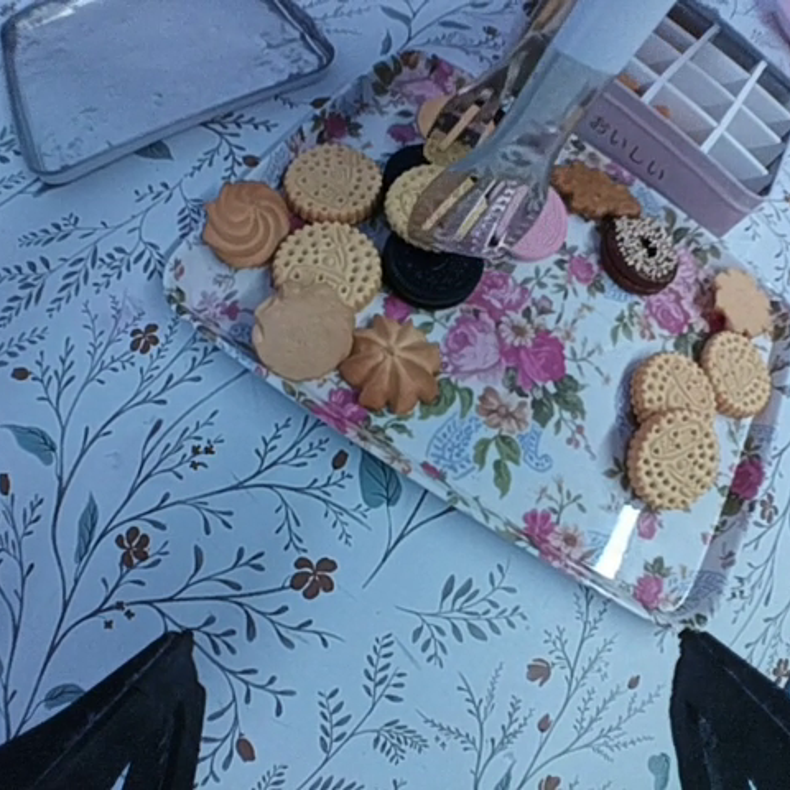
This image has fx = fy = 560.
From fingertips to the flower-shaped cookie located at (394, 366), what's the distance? ~15.0 cm
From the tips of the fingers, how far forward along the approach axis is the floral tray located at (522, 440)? ~14.9 cm
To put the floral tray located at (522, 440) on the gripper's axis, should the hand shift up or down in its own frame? down
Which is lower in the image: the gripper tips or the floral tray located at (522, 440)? the gripper tips
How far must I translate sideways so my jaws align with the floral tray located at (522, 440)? 3.8 cm to the right
